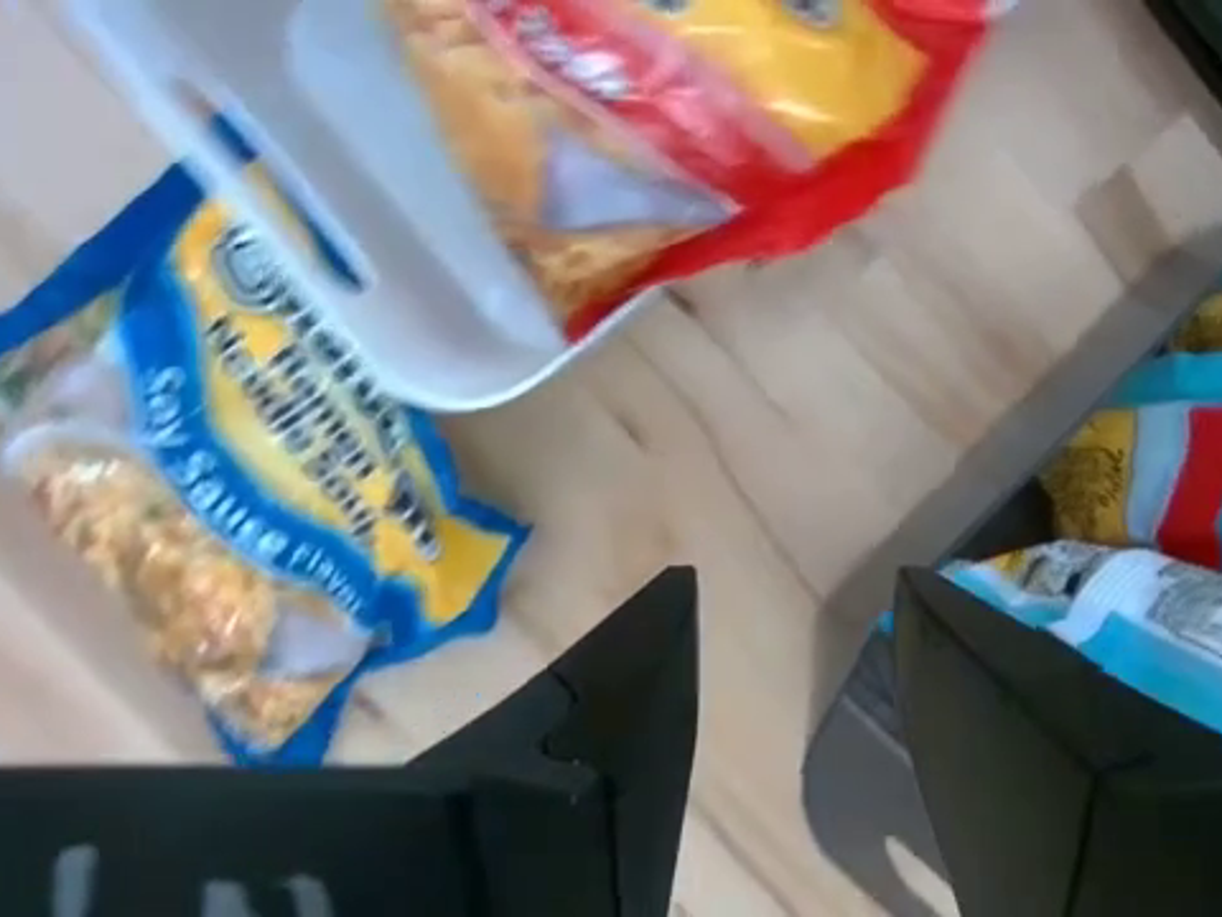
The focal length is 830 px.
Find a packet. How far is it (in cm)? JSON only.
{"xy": [243, 485], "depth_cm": 21.0}
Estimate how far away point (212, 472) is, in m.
0.209
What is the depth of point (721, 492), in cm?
24.1
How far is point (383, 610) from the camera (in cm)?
21.9
